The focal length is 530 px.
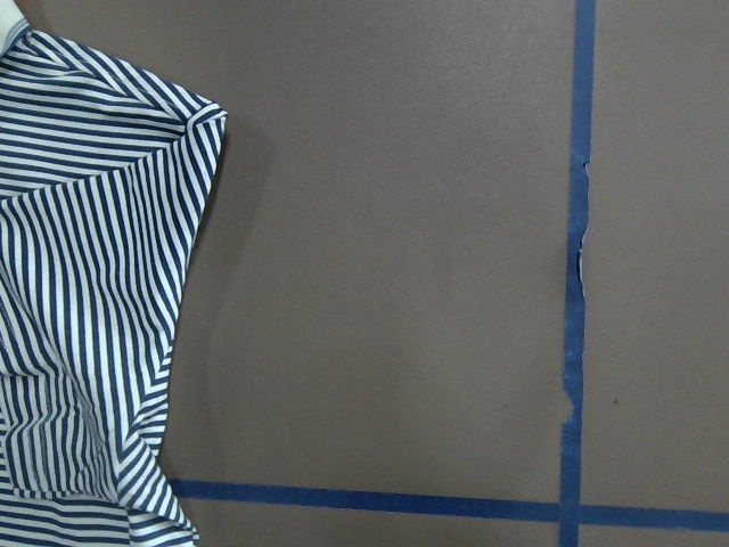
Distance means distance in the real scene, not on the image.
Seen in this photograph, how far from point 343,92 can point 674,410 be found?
0.769 ft

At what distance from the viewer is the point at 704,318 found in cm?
26.2

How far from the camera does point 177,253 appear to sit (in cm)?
27.4

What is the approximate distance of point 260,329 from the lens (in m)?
0.28

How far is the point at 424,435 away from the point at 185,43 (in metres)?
0.25

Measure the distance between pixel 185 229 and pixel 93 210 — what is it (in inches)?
2.18

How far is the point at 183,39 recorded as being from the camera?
0.944ft

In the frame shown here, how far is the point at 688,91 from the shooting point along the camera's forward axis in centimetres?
26.5

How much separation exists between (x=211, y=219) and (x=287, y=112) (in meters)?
0.07

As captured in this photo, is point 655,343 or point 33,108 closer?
point 655,343

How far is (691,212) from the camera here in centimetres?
26.4

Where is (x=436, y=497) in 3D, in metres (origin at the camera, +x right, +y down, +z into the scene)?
(0.036, 0.116, 0.270)

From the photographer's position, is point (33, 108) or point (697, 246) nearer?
point (697, 246)

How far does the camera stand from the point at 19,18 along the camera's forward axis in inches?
11.28

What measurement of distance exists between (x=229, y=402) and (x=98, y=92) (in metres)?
0.18

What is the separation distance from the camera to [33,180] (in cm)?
28.9

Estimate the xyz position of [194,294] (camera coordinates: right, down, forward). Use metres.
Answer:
(-0.093, 0.012, 0.285)

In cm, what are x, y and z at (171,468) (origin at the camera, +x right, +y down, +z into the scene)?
(-10.4, 10.6, 28.2)

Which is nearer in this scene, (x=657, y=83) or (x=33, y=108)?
(x=657, y=83)

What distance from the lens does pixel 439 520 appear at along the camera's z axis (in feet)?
0.89

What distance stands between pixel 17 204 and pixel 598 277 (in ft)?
1.02
